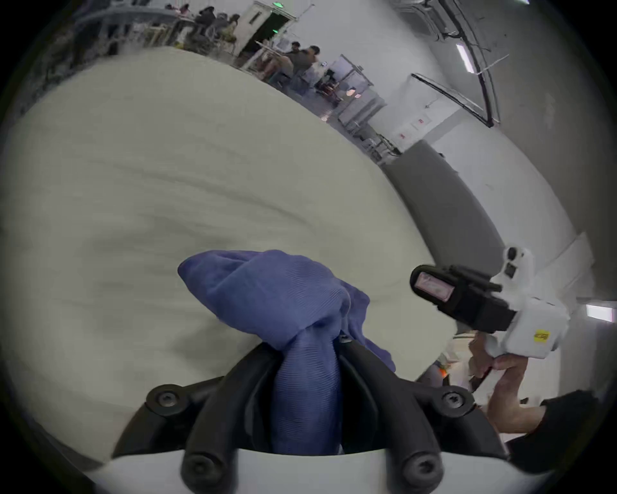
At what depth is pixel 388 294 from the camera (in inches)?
15.98

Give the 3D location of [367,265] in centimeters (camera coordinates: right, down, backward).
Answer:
(13.6, 4.1, -41.0)

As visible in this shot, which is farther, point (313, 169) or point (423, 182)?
point (423, 182)

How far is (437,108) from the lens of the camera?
5.07m

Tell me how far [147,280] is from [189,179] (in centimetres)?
15.3

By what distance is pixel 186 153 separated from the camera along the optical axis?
22.8 centimetres

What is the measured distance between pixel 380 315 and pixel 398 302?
11.6cm

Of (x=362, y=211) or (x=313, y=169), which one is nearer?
(x=313, y=169)

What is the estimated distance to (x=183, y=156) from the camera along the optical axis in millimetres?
221

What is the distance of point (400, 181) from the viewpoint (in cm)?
135.9

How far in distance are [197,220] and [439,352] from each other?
77.7cm

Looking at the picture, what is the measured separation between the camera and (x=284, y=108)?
69.6cm

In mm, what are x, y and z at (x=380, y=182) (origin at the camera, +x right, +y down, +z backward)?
(467, -423, -1090)

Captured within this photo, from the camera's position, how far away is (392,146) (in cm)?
522.3

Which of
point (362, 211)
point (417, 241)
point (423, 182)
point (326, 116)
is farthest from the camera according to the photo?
point (326, 116)

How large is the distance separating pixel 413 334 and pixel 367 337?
0.730 feet

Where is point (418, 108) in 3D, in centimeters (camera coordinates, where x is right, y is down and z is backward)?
(486.8, -617.9, -557.4)

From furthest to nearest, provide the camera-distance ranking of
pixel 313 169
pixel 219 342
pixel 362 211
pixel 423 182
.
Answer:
pixel 423 182 → pixel 362 211 → pixel 313 169 → pixel 219 342

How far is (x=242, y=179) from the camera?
284 millimetres

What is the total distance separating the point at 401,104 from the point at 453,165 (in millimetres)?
3329

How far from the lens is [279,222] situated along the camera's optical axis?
292 mm

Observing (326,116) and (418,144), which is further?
(326,116)

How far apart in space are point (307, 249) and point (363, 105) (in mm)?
7097
